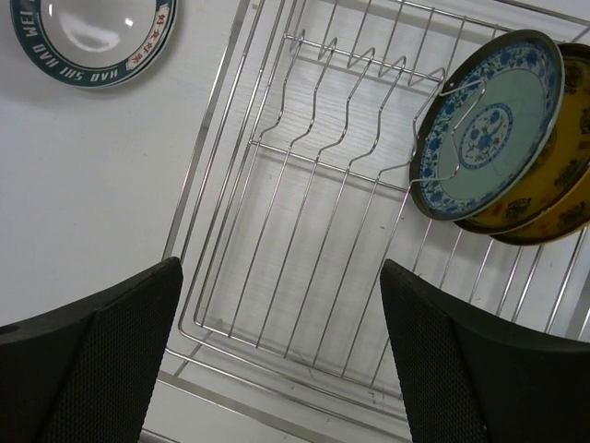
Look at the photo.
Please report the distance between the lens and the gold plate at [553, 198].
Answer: 23.5 cm
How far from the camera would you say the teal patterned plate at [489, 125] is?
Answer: 28.2 cm
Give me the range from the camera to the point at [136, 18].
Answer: 38.4 cm
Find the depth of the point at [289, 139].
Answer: 37.9 cm
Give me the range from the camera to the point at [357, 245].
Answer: 37.5 cm
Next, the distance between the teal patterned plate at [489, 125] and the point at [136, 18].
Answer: 36.8 cm
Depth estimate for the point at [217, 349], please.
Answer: 39.4 cm
